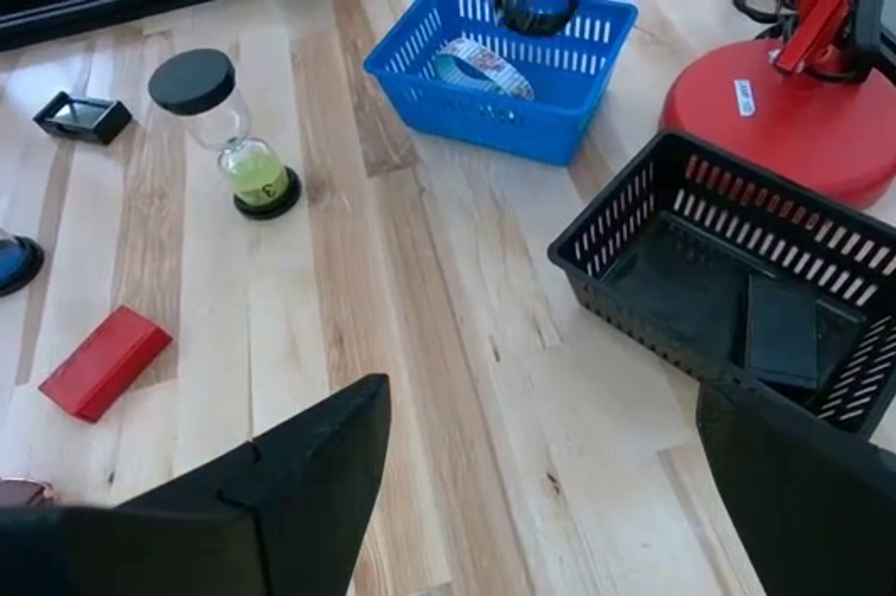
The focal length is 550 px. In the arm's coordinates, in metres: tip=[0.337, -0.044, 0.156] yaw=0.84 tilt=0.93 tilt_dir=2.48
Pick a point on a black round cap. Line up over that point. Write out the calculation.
Black round cap: at (192, 83)
Going straight down, the gripper lands at: (552, 543)
Gap right in the picture ≈ -0.181 m
Gap up in the picture ≈ 0.217 m
Picture right, in the arm's axes = (cos(yaw), sin(yaw)) = (cos(0.84), sin(0.84)) = (0.667, 0.745)
Picture up, in the arm's axes = (-sin(yaw), cos(yaw)) = (-0.745, 0.667)
Move = gap right * picture right + gap up * picture up = -0.181 * (0.667, 0.745) + 0.217 * (-0.745, 0.667) = (-0.282, 0.010) m
Goal = tip + move = (0.337, -0.044) + (-0.282, 0.010) = (0.055, -0.034) m
Length of the move = sqrt((-0.282)^2 + 0.010^2) = 0.282 m
Lined up before moving (within 0.02 m)? 0.282 >= 0.02, so no
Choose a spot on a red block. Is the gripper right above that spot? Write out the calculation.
Red block: at (86, 384)
Going straight down, the gripper lands at: (552, 543)
Gap right in the picture ≈ -0.251 m
Gap up in the picture ≈ 0.081 m
Picture right, in the arm's axes = (cos(yaw), sin(yaw)) = (cos(0.84), sin(0.84)) = (0.667, 0.745)
Picture up, in the arm's axes = (-sin(yaw), cos(yaw)) = (-0.745, 0.667)
Move = gap right * picture right + gap up * picture up = -0.251 * (0.667, 0.745) + 0.081 * (-0.745, 0.667) = (-0.228, -0.133) m
Goal = tip + move = (0.337, -0.044) + (-0.228, -0.133) = (0.109, -0.177) m
Length of the move = sqrt((-0.228)^2 + (-0.133)^2) = 0.264 m
Lined up (within 0.02 m)? 0.264 >= 0.02, so no
